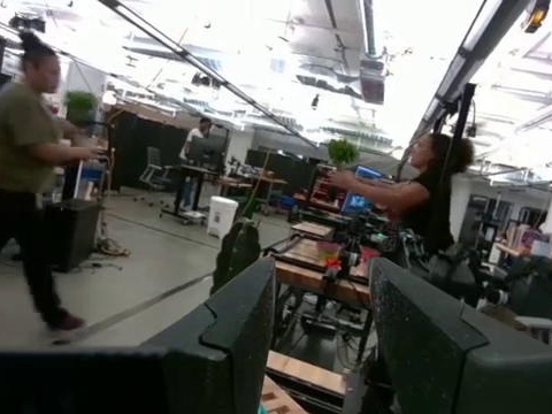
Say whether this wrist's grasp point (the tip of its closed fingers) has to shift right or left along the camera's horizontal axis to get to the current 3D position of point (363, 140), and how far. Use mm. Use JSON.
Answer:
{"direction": "right", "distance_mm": 1289}

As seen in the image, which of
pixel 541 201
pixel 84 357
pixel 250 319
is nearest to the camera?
pixel 84 357

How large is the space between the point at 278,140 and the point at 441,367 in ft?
19.231

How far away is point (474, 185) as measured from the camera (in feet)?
16.353

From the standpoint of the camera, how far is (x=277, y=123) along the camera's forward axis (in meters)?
5.794

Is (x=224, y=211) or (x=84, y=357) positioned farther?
(x=224, y=211)

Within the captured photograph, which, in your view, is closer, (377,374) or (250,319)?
(250,319)

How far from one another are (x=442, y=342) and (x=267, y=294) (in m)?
0.038

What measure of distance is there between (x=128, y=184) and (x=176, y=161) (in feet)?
2.779

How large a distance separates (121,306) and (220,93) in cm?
388.8

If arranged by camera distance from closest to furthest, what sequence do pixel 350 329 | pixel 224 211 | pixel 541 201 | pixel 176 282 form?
pixel 350 329
pixel 176 282
pixel 541 201
pixel 224 211

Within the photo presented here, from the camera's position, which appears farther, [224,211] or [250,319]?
[224,211]

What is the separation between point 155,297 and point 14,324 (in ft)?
3.599

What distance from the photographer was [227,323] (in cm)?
6.6

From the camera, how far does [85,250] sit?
149.79 inches

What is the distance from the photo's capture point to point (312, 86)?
555.8 cm

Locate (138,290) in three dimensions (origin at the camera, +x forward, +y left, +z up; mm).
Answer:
(3429, 1245, -758)

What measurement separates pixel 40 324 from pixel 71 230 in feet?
3.833

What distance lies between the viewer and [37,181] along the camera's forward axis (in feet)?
7.679

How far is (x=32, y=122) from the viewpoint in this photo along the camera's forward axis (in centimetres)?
223.6

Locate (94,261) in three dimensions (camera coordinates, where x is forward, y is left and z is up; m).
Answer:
(3.904, 1.862, -0.563)

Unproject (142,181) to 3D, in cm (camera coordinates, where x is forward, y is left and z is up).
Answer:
(609.0, 214.8, 41.6)

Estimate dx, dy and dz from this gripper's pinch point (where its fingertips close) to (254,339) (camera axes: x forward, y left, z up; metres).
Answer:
(-0.035, 0.019, -0.007)

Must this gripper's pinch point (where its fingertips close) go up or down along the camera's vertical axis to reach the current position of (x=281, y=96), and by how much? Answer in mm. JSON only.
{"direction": "up", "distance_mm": 1720}

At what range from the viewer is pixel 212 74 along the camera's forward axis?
228.73 inches

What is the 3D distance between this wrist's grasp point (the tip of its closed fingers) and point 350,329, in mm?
2867

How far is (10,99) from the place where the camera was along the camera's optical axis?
2.189 m
